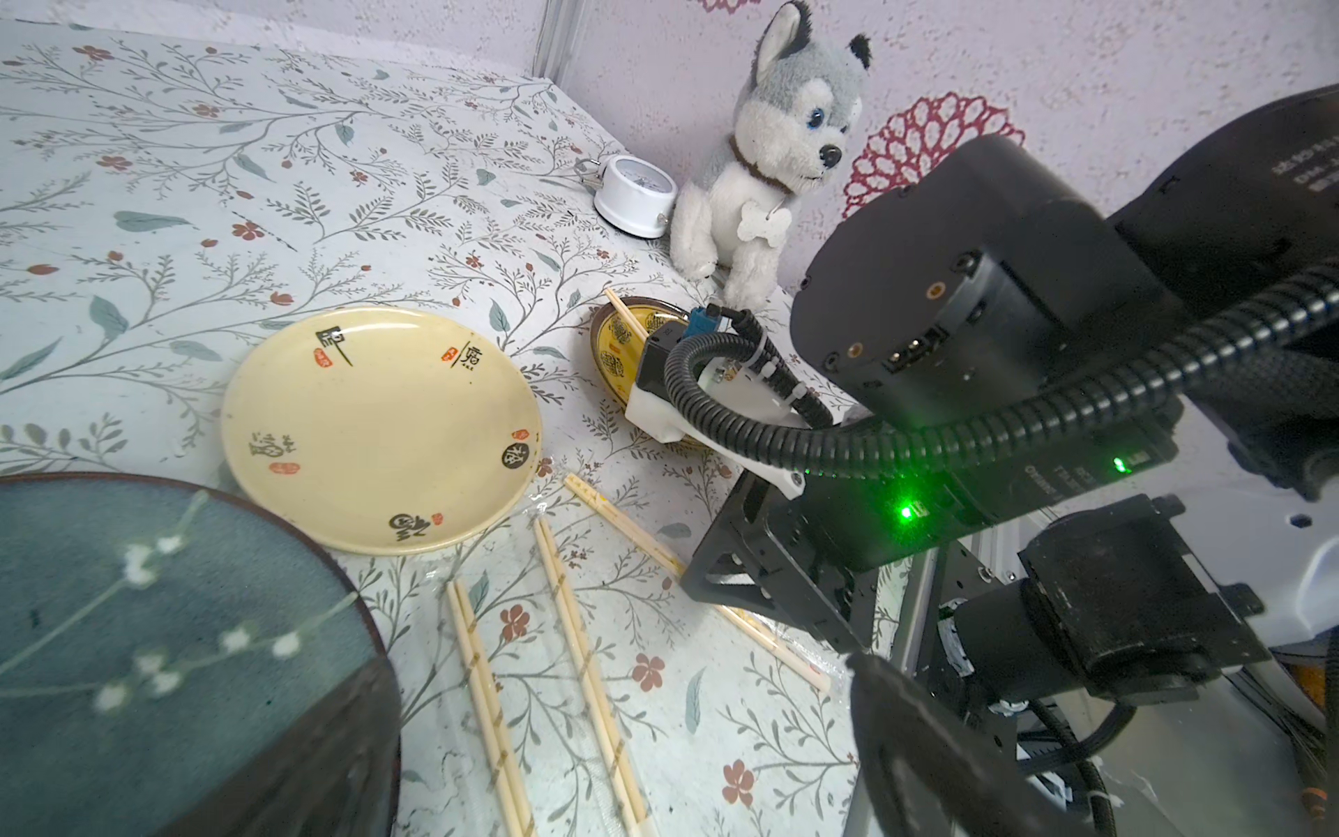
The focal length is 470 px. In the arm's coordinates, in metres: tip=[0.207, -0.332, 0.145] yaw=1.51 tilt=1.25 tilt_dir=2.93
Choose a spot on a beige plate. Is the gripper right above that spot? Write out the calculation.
Beige plate: at (379, 408)
Going straight down, the gripper lands at: (496, 775)
Offset right in the image: about -0.095 m
Offset up in the image: about 0.148 m
Image right, in the arm's axes = (cos(yaw), sin(yaw)) = (cos(1.51), sin(1.51)) = (0.061, 0.998)
Image up, in the arm's axes = (-sin(yaw), cos(yaw)) = (-0.998, 0.061)
Move = offset right * image right + offset up * image up = -0.095 * (0.061, 0.998) + 0.148 * (-0.998, 0.061) = (-0.153, -0.086) m
Goal = tip + move = (0.207, -0.332) + (-0.153, -0.086) = (0.054, -0.418) m
Distance to move = sqrt((-0.153)^2 + (-0.086)^2) = 0.176 m
Lined up (within 0.02 m)? 0.176 >= 0.02, so no
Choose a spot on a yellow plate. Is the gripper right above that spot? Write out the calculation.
Yellow plate: at (616, 350)
Going straight down, the gripper lands at: (496, 775)
Offset right in the image: about 0.041 m
Offset up in the image: about 0.263 m
Image right, in the arm's axes = (cos(yaw), sin(yaw)) = (cos(1.51), sin(1.51)) = (0.061, 0.998)
Image up, in the arm's axes = (-sin(yaw), cos(yaw)) = (-0.998, 0.061)
Move = offset right * image right + offset up * image up = 0.041 * (0.061, 0.998) + 0.263 * (-0.998, 0.061) = (-0.260, 0.057) m
Goal = tip + move = (0.207, -0.332) + (-0.260, 0.057) = (-0.053, -0.275) m
Distance to move = sqrt((-0.260)^2 + 0.057^2) = 0.266 m
Lined up (within 0.02 m)? 0.266 >= 0.02, so no
